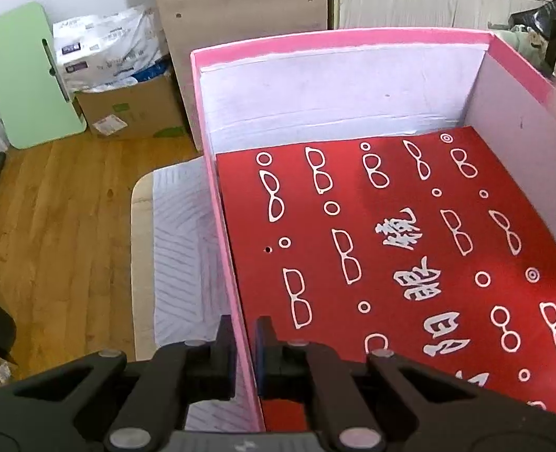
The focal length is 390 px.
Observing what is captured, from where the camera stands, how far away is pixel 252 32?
992mm

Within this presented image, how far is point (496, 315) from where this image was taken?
19.2 cm

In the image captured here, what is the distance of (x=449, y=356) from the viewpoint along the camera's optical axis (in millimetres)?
183

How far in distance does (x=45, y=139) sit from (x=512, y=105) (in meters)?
1.654

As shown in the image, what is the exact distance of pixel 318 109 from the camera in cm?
24.5

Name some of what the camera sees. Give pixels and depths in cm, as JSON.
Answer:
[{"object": "pink box", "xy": [341, 40], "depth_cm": 21.0}]

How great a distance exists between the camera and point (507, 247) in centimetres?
21.5

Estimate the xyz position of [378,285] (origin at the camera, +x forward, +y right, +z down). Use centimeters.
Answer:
(20.9, 5.6, 3.2)

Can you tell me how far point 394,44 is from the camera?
8.60 inches

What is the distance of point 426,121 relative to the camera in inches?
10.78

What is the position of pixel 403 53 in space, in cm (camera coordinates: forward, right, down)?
(22.3, 8.1, -10.9)

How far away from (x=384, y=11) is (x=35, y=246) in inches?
51.07

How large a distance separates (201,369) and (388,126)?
0.228m

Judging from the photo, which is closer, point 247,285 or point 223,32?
point 247,285

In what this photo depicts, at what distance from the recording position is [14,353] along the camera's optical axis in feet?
2.963

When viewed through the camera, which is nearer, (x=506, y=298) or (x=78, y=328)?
(x=506, y=298)

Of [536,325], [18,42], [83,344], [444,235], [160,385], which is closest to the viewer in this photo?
[160,385]

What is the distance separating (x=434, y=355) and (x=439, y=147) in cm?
15.1
